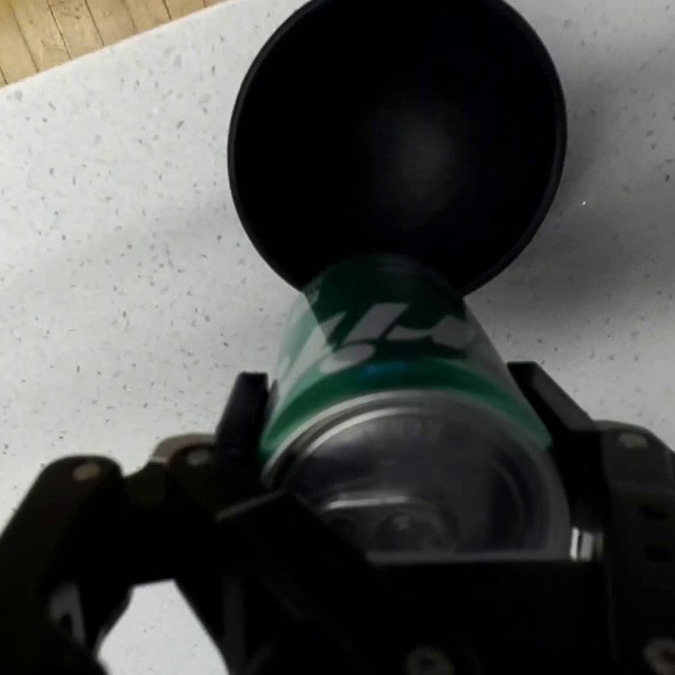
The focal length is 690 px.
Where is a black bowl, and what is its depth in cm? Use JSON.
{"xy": [396, 142], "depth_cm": 29.9}
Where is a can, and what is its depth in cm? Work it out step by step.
Location: (404, 439)
Endpoints: (270, 405), (529, 405)
Apparent size = 529 − 270 = 259 px
Physical size ≈ 4.9 cm
Depth = focal length × physical size / apparent size = 690 × 4.9 / 259 = 13.1 cm
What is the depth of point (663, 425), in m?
0.365
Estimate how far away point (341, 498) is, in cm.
12.8
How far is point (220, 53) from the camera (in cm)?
29.4
